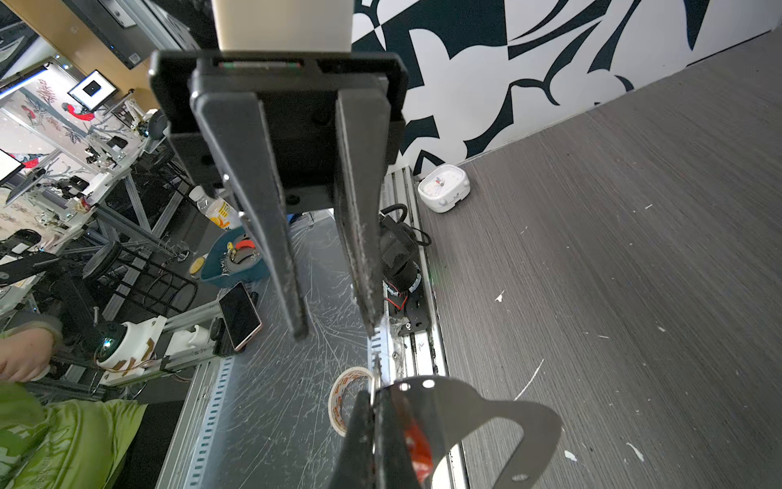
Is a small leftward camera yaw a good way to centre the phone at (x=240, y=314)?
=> yes
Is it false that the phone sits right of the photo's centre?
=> yes
